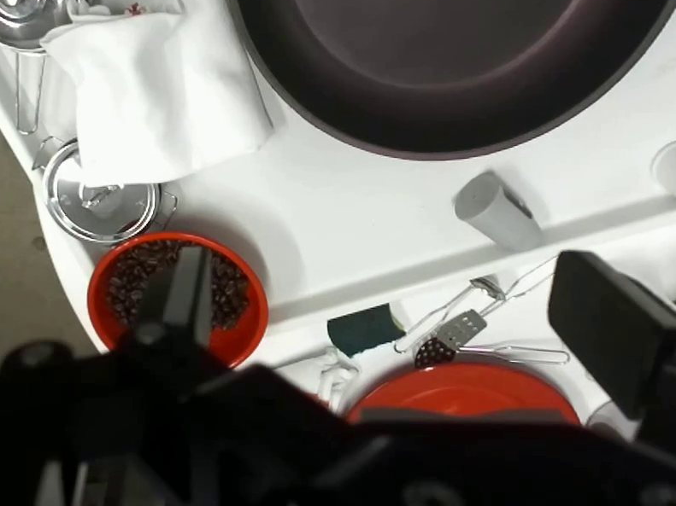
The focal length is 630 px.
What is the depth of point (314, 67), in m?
0.495
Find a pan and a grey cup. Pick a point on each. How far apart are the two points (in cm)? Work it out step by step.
Pan: pixel (438, 20), depth ≈ 48.7 cm
Grey cup: pixel (498, 211), depth ≈ 51.3 cm
Difference in the image plane ≈ 16.0 cm
Depth difference = 51.3 − 48.7 = 2.6 cm
Total distance = √(difference in the image plane² + depth difference²) = √(16.0² + 2.6²) = 16.2 cm
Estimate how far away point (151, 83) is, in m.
0.476
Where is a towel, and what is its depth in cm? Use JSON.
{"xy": [165, 88], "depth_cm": 48.7}
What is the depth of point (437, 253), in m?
0.591
